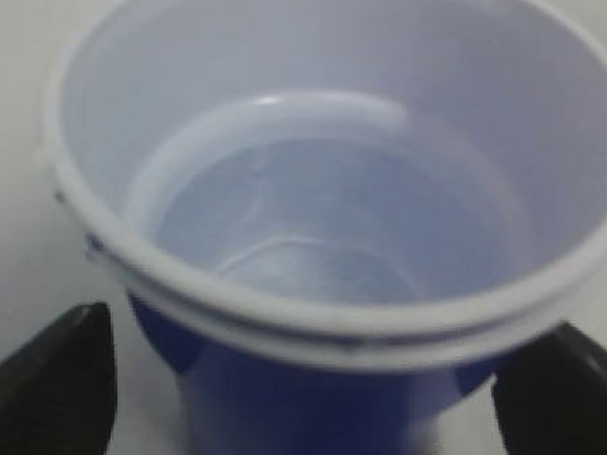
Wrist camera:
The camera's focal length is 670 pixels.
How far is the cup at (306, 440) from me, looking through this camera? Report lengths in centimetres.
Around 9.3 cm.

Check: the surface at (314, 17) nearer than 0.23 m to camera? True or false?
True.

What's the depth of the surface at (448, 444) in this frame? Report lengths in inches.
Around 5.6 in.

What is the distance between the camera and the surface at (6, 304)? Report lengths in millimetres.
Around 157 mm.

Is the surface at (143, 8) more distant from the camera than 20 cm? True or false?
False.

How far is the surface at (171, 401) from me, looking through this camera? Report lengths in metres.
Around 0.144 m.

